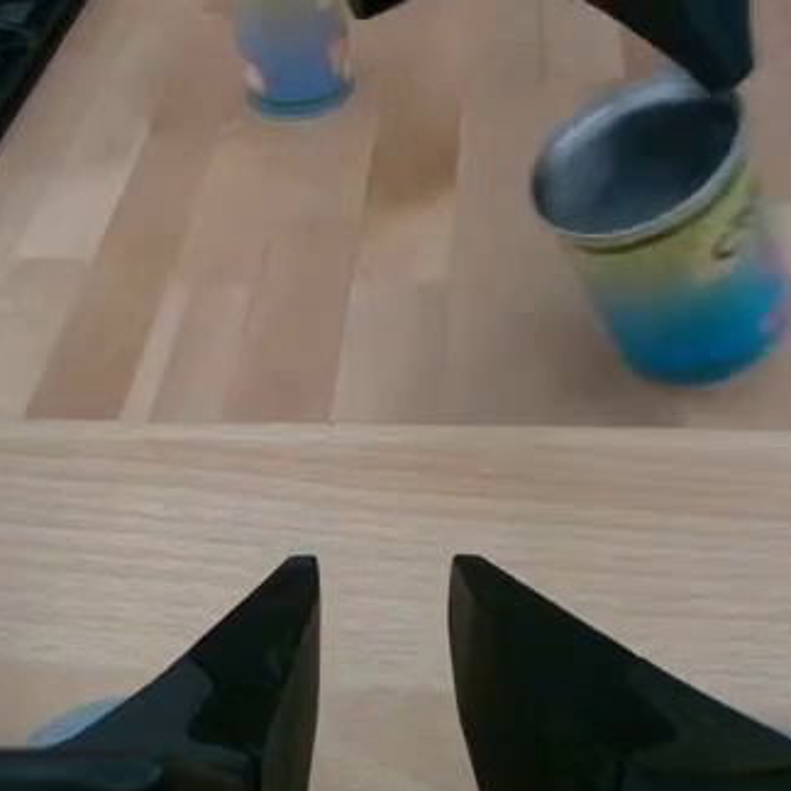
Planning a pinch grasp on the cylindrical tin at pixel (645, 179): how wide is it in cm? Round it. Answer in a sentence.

To fit around the cylindrical tin at pixel (645, 179), the fingers should spread 6 centimeters.

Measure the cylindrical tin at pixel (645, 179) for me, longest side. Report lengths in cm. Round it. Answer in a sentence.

In the real world, the longest dimension of the cylindrical tin at pixel (645, 179) is about 11 centimeters.

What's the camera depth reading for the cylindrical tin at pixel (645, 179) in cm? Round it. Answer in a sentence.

From where the picture was taken, the cylindrical tin at pixel (645, 179) is about 26 centimeters away.

